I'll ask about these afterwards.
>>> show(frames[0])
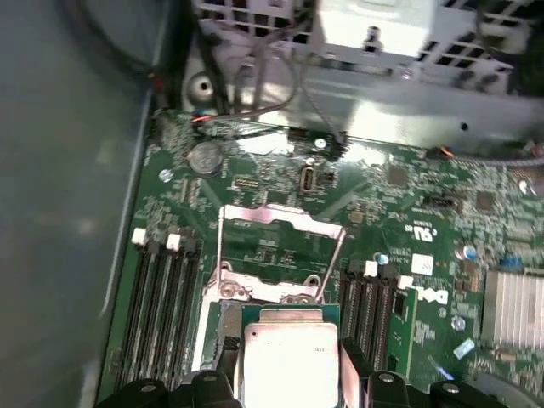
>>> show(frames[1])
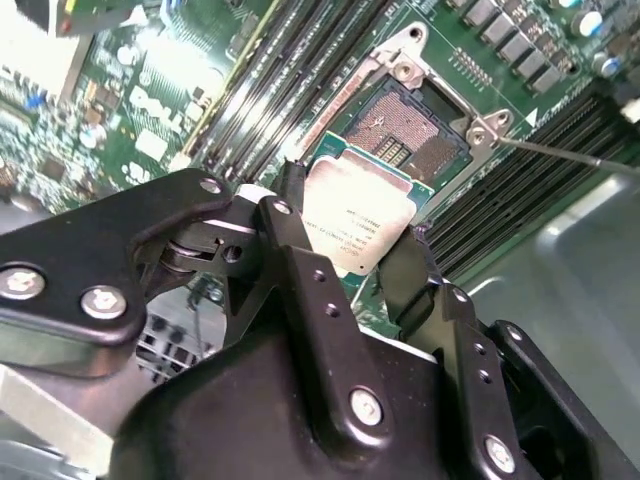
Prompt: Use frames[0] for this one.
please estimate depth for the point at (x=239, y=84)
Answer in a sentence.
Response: From where the picture was taken, the point at (x=239, y=84) is about 9.4 inches away.

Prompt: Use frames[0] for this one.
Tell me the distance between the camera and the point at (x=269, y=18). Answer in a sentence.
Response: The estimated depth of the point at (x=269, y=18) from the camera is 8.3 inches.

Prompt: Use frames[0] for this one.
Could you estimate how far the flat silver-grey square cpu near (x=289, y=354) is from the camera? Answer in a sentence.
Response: The camera sees the flat silver-grey square cpu near (x=289, y=354) at a depth of 5.5 inches.

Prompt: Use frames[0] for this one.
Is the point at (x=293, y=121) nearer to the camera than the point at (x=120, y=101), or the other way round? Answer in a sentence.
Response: Between the point at (x=120, y=101) and the point at (x=293, y=121), the one closer to the camera is the point at (x=120, y=101).

